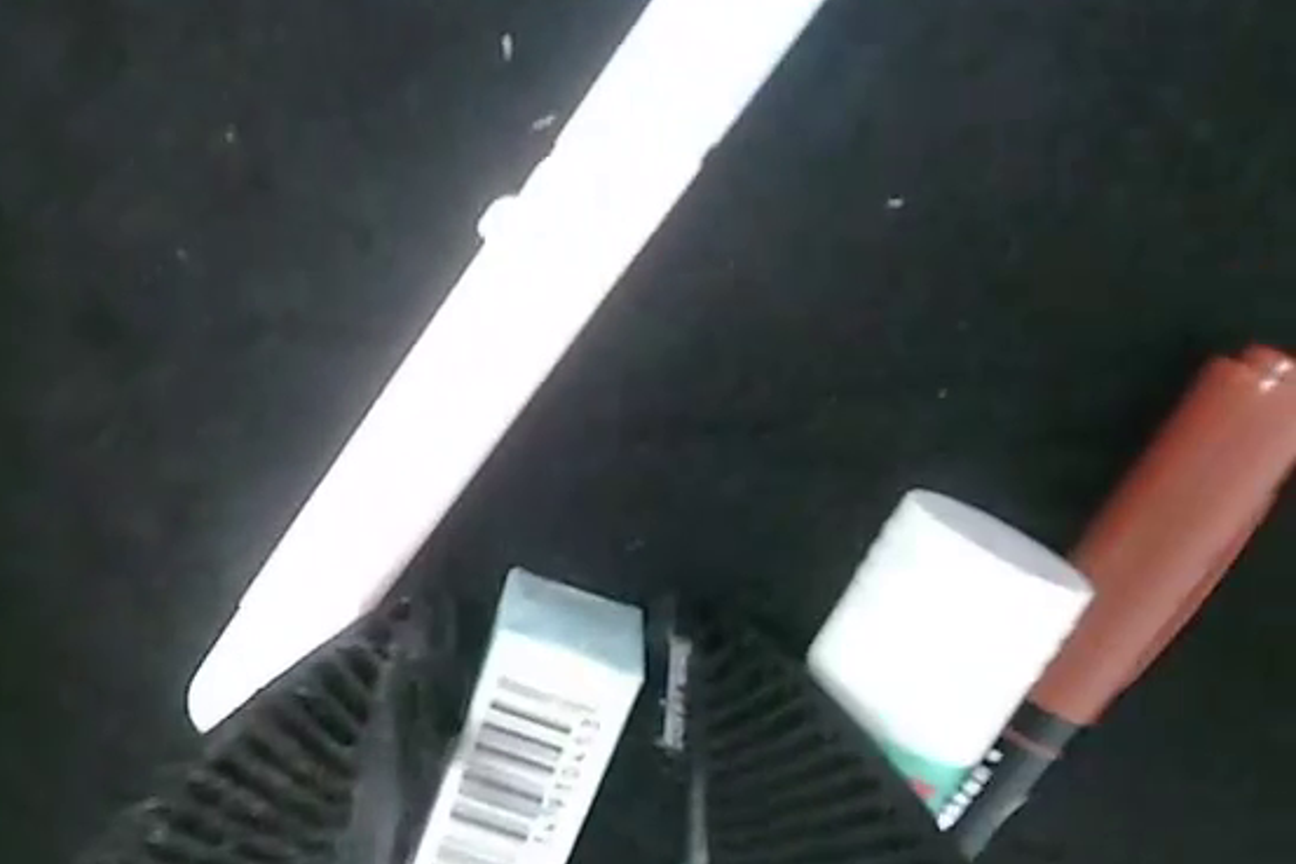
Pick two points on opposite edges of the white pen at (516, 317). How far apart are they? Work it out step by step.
Physical size ≈ 1.3 cm
Edges: (462, 277), (564, 352)
Apparent size = √((564 - 462)² + (352 - 277)²) = 127 px
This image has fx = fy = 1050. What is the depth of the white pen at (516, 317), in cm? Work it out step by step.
Distance from the camera = focal length · physical size / apparent size = 1050 · 1.3 / 127 = 10.7 cm
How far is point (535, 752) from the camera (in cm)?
11.5
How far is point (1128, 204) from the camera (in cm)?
10.2
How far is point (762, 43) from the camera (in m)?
0.10
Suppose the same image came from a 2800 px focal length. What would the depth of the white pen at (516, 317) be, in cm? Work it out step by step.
Distance from the camera = focal length · physical size / apparent size = 2800 · 1.3 / 127 = 28.7 cm
